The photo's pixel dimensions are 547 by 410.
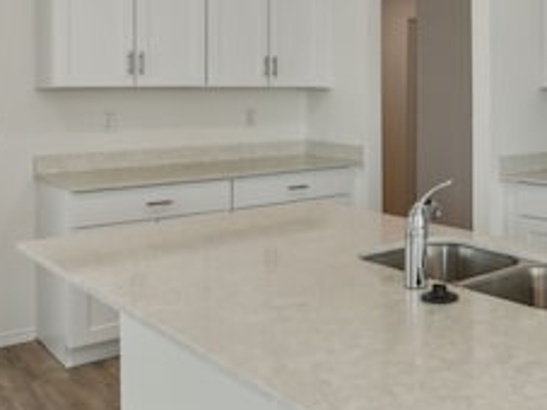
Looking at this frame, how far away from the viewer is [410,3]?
23.5 feet

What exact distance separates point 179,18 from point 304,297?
2.71 metres

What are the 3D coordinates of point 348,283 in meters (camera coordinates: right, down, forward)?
(0.19, 0.19, 1.86)

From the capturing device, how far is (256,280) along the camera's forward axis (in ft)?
6.32

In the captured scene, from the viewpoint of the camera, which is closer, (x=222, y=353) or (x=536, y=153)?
(x=222, y=353)

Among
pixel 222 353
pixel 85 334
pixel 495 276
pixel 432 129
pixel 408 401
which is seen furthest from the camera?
pixel 432 129

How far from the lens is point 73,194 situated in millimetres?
3666

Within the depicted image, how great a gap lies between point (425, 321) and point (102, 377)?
8.02 ft

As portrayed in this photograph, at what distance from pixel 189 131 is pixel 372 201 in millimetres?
1178

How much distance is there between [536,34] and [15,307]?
9.97 ft

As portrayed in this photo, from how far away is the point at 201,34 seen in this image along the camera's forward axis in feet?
13.7

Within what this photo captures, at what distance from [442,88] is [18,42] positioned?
10.4 ft

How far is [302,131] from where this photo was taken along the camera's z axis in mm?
5068

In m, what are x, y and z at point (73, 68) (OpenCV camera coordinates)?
(-0.97, -0.69, 3.89)

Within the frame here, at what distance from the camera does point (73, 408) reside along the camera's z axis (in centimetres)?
338

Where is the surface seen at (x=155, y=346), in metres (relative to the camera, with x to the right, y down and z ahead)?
(-0.31, 0.38, 2.25)

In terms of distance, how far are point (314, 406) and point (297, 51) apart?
3571 millimetres

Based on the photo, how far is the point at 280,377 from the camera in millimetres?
1328

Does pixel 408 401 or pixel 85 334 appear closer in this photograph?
pixel 408 401

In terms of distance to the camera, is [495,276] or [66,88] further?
[66,88]

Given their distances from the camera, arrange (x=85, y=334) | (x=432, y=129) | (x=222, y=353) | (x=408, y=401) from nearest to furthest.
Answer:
(x=408, y=401)
(x=222, y=353)
(x=85, y=334)
(x=432, y=129)

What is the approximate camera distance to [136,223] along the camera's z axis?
12.6 ft

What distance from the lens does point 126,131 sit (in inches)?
174
